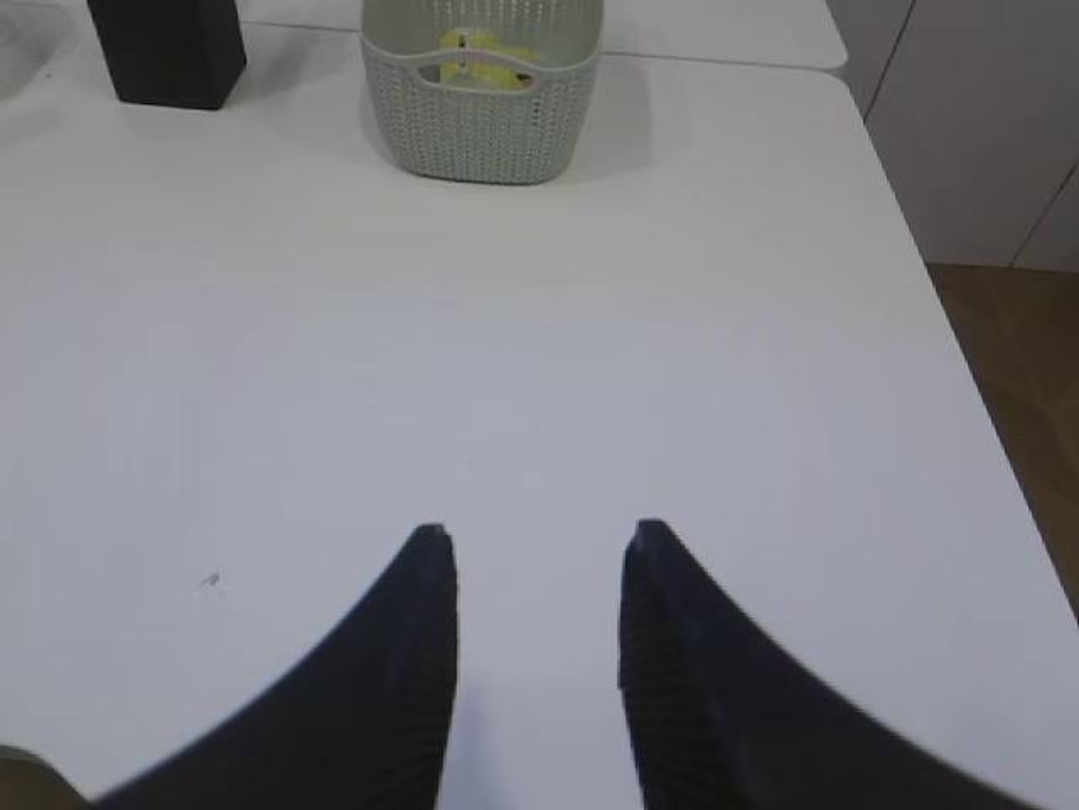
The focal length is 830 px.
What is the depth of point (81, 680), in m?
0.329
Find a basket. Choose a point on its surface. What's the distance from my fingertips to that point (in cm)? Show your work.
Where the fingertips would meet: at (535, 546), depth: about 12.1 cm
Basket: at (508, 125), depth: about 51.8 cm
Forward = object depth - fingertip depth = 51.8 - 12.1 = 39.7 cm
Right of the fingertips: about -2.1 cm
Down from the fingertips: about -18.0 cm
Total distance = sqrt(forward^2 + right^2 + down^2) = sqrt(39.7^2 + (-2.1)^2 + (-18.0)^2) = 43.6 cm
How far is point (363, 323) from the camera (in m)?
0.467
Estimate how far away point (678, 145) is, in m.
0.608
